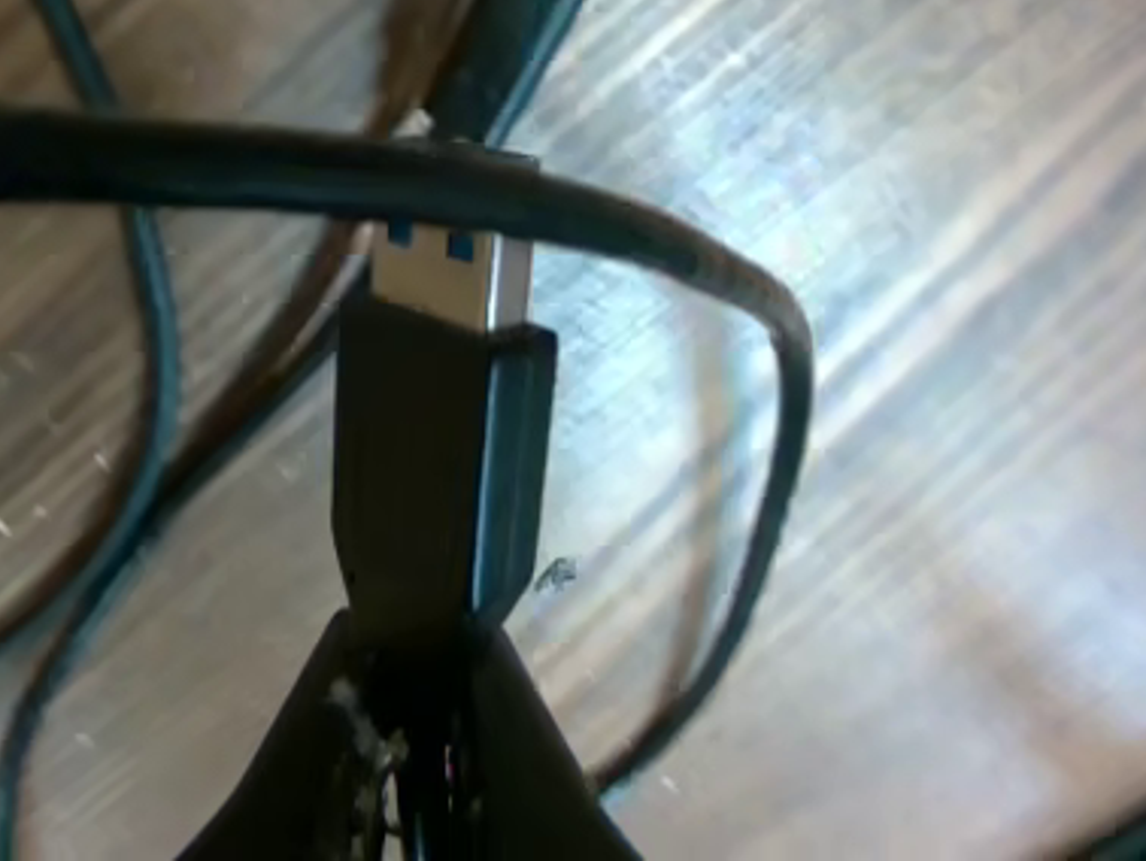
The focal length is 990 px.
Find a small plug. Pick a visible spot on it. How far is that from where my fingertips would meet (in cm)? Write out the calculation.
Where the fingertips would meet: pixel (430, 666), depth ≈ 9.5 cm
Small plug: pixel (522, 19), depth ≈ 12.1 cm
Forward = object depth - fingertip depth = 12.1 - 9.5 = 2.6 cm
Right of the fingertips ≈ 1.1 cm
Down from the fingertips ≈ -7.0 cm
Distance = sqrt(forward^2 + right^2 + down^2) = sqrt(2.6^2 + 1.1^2 + (-7.0)^2) = 7.5 cm
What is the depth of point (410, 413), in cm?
8.3
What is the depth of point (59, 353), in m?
0.14
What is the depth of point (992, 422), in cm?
18.4
